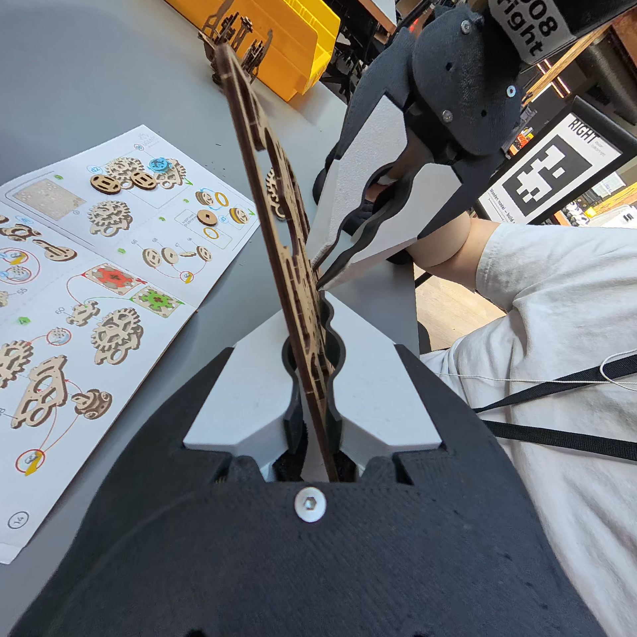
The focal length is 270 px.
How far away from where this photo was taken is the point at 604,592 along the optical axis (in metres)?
0.199

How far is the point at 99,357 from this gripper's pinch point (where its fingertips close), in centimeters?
13.1

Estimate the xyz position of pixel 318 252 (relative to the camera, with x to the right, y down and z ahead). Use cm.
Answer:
(0.0, -3.6, 14.6)

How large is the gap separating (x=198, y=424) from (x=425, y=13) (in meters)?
3.533

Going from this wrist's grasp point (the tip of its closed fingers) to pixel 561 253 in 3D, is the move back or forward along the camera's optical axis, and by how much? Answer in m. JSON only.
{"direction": "forward", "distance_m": 0.180}

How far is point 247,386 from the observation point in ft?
0.262

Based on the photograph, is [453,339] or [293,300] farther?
[453,339]

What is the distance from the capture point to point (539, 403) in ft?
0.897

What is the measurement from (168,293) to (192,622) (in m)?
0.200

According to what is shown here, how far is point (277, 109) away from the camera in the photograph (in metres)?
0.432

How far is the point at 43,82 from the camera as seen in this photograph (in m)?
0.228

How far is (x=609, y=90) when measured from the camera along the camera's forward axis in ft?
15.600

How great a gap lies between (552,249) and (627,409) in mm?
199

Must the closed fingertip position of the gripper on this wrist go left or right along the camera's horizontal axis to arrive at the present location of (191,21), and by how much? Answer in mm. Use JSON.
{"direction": "left", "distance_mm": 191}

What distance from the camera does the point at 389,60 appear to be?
0.441 ft

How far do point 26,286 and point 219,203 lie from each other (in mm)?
171

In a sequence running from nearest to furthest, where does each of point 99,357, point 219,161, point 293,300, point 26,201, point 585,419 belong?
point 293,300 < point 99,357 < point 26,201 < point 585,419 < point 219,161

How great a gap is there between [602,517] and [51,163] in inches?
20.08

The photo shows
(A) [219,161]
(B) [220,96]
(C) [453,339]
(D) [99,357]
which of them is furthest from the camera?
(C) [453,339]

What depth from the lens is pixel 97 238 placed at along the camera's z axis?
192mm

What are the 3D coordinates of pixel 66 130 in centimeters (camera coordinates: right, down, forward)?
(-20.7, -15.4, 21.9)

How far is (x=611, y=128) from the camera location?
589 mm

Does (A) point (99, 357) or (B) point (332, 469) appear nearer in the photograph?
(B) point (332, 469)

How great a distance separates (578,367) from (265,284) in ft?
1.065

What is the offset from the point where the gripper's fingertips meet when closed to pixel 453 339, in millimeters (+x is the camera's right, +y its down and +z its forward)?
(926, 157, 1685)

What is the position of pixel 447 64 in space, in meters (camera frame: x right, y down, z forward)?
(0.067, -0.132, 0.139)

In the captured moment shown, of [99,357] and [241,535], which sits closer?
[241,535]
